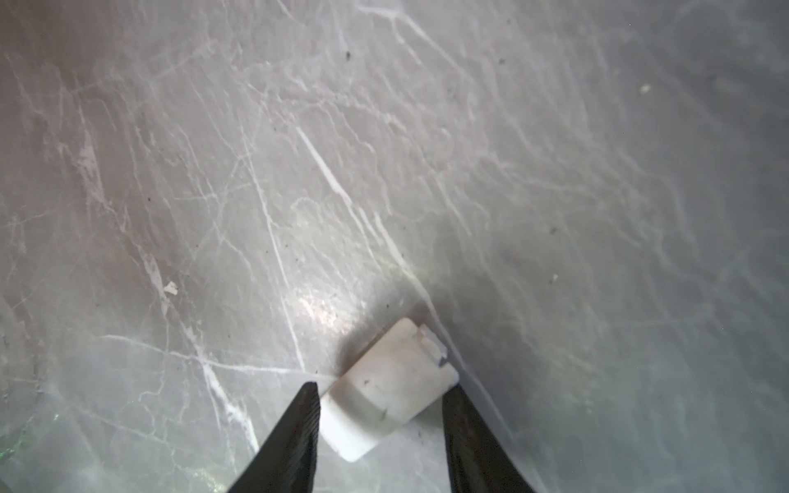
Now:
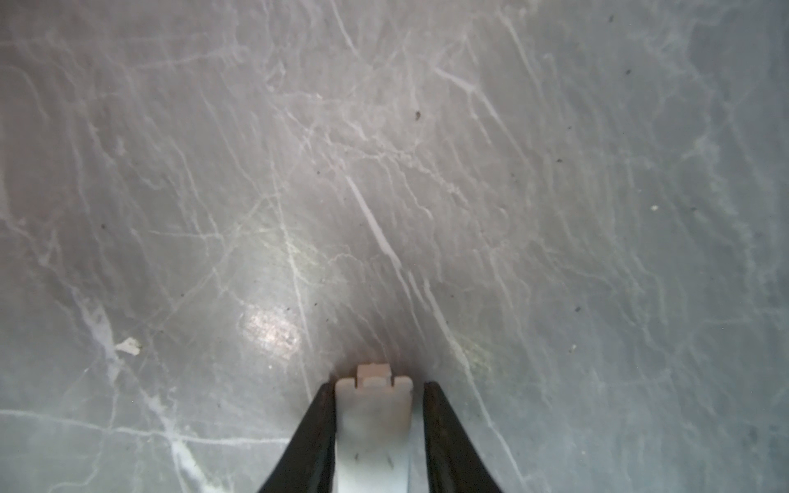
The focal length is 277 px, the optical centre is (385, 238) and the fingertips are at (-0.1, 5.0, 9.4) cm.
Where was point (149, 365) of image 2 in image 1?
[184, 302]
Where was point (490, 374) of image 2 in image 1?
[456, 310]
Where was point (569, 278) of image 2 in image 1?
[535, 195]
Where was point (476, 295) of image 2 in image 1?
[428, 225]
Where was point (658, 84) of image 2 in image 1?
out of view
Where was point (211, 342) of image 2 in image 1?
[219, 283]
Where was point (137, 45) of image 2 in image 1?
[153, 62]
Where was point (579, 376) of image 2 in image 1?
[569, 313]
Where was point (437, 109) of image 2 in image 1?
[364, 44]
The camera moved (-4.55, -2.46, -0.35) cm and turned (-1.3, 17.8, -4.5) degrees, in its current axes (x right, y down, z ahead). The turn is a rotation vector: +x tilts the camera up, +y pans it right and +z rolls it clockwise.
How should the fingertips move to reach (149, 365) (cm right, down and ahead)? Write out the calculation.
Match in image 1: (184, 302)
Lens distortion: small
Corrected for the turn = (184, 302) rotated by (1.3, -17.8, 4.5) degrees = (2, 292)
Shift in x = 2 - 149 = -147 px
Pixels from centre = 2 - 385 = -383 px
Depth = (focal length * move right - pixels from centre * move ahead) / shift = (277 * (-4.55) - (-383) * (-0.35)) / (-147) = (-1260.35 - 134.05) / (-147) = -1394.4 / (-147) = 9.5 cm
Right of the camera: about -8.0 cm
Down from the camera: about 4.1 cm
From the fingertips = (right, down, depth) - fingertips = (-8.0, 4.1, 9.5) - (-0.1, 5.0, 9.4) = (-7.9, -0.9, 0.1) cm
Is that point where the fingertips would close? no
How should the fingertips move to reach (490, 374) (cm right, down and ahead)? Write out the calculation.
Match in image 1: (456, 310)
Lens distortion: small
Corrected for the turn = (456, 310) rotated by (1.3, -17.8, 4.5) degrees = (363, 303)
Shift in x = 363 - 490 = -127 px
Pixels from centre = 363 - 385 = -22 px
Depth = (focal length * move right - pixels from centre * move ahead) / shift = (277 * (-4.55) - (-22) * (-0.35)) / (-127) = (-1260.35 - 7.7) / (-127) = -1268.05 / (-127) = 10.0 cm
Right of the camera: about 3.8 cm
Down from the camera: about 4.6 cm
From the fingertips = (right, down, depth) - fingertips = (3.8, 4.6, 10.0) - (-0.1, 5.0, 9.4) = (3.9, -0.4, 0.6) cm
Is that point where the fingertips would close? maybe
